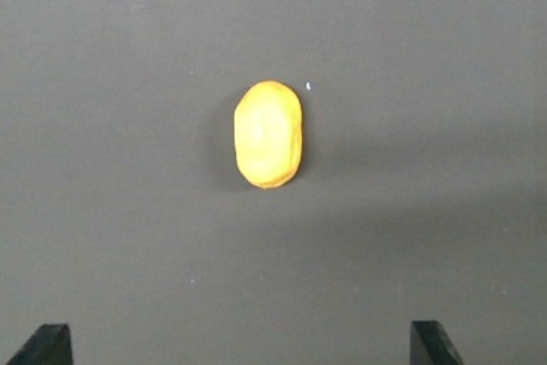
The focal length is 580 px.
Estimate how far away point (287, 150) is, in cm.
49.5
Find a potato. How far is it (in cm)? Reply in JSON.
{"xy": [271, 135], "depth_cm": 48.9}
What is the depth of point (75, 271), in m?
0.56
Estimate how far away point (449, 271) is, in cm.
56.4
